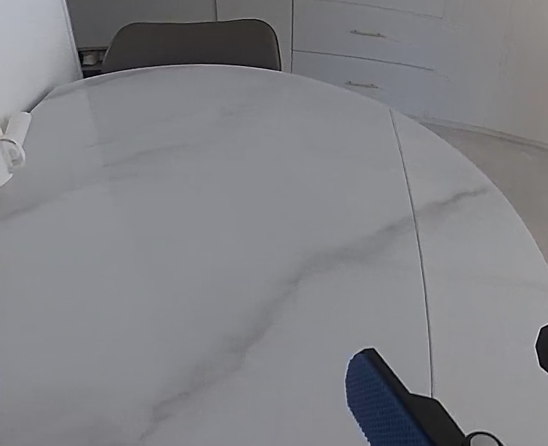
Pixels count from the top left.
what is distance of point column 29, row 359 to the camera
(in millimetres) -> 393 millimetres.
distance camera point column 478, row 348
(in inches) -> 17.9 inches.
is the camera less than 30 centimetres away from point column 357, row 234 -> No.
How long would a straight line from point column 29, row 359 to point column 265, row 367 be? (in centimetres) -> 25.4 centimetres.
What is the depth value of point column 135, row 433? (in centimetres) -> 35.4 centimetres.
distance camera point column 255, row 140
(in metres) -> 0.723 metres.
